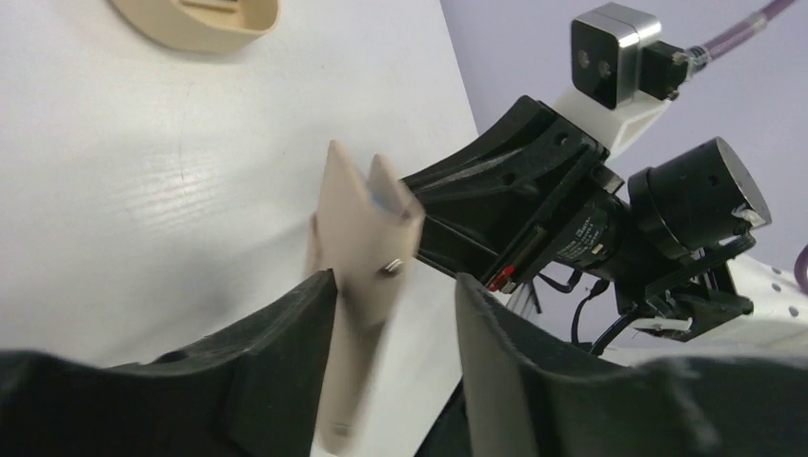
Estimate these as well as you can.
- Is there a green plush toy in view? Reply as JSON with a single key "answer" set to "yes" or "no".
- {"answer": "no"}
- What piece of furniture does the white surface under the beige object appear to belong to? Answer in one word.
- Table
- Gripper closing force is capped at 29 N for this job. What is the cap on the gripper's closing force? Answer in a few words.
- 29 N
- You're trying to reach the spot at pixel (362, 238). Move left or right?
- left
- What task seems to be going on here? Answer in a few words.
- Robot grippers handling a beige object
